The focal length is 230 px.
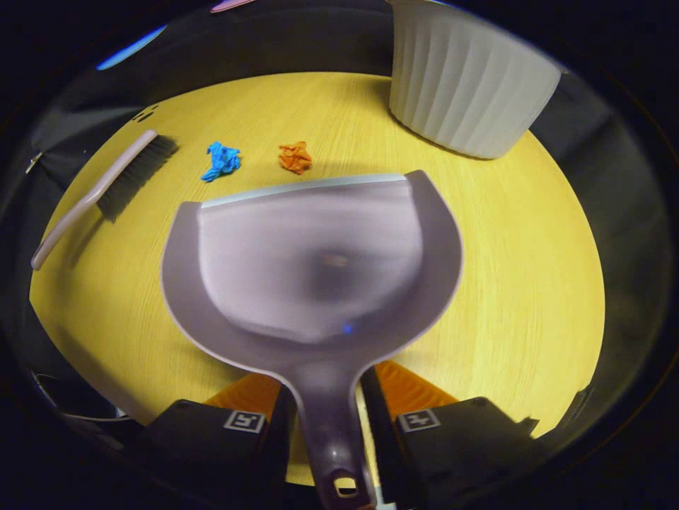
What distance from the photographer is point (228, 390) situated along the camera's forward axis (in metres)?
0.088

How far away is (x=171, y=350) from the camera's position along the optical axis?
13.2 centimetres

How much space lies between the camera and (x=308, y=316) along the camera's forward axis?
14.7cm

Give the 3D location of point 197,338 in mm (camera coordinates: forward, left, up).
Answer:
(107, 84, -56)

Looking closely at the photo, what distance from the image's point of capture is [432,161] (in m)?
0.207

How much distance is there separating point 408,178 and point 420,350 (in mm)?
152

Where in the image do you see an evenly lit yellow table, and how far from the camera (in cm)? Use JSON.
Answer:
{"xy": [513, 283], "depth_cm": 15.9}

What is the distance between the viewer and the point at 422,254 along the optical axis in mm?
160

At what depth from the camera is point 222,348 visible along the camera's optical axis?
11.3 centimetres

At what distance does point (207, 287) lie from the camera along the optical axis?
5.97 inches

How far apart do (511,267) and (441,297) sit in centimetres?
10.6

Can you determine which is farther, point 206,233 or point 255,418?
point 206,233

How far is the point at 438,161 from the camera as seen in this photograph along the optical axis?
207 mm

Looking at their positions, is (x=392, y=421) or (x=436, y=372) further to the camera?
(x=436, y=372)

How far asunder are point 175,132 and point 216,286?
1.045 ft

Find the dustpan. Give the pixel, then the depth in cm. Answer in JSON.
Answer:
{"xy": [315, 262], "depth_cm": 16.1}

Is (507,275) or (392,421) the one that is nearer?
(392,421)

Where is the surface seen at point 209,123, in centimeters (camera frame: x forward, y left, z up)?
(24.1, 19.0, 22.6)

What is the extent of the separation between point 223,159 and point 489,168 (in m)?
0.294

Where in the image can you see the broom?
(109,177)
